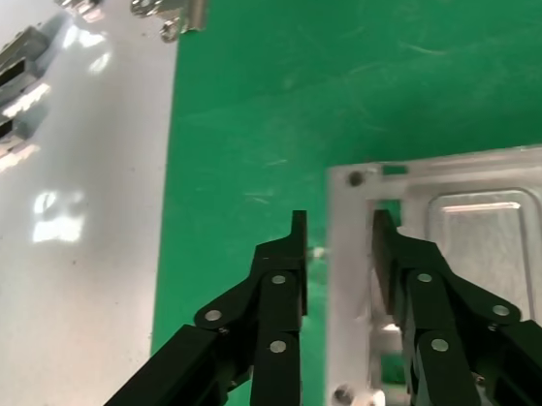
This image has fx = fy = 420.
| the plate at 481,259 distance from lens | 7.0 inches |
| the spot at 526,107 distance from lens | 7.5 inches |
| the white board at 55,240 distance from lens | 18.2 inches |
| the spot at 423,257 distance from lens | 5.0 inches |
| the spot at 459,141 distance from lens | 7.8 inches |
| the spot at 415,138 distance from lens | 8.3 inches |
